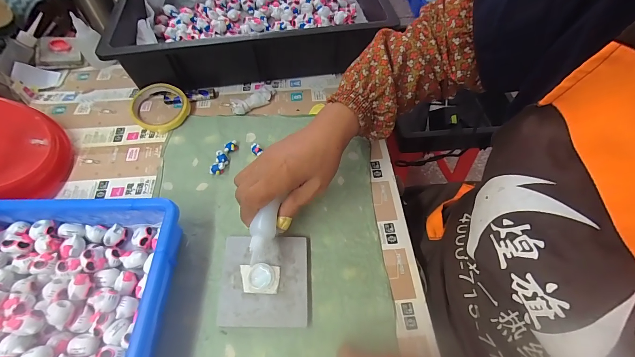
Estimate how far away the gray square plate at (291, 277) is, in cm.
33.9
